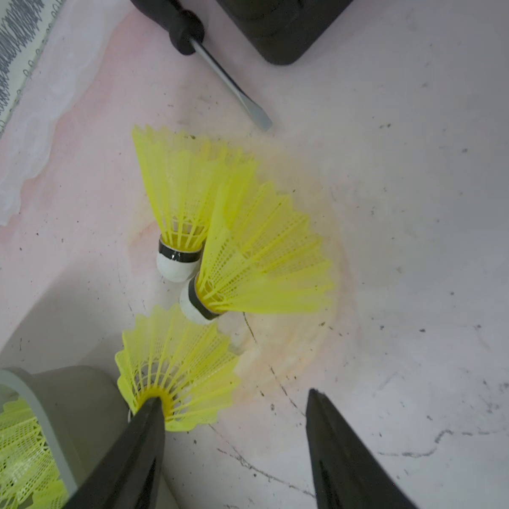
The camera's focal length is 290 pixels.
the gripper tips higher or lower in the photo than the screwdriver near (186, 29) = lower
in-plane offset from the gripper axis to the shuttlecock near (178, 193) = 26 millimeters to the left, then 50 millimeters up
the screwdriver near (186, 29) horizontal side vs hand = left
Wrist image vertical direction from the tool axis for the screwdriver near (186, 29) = up
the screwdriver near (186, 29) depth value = 167 millimeters
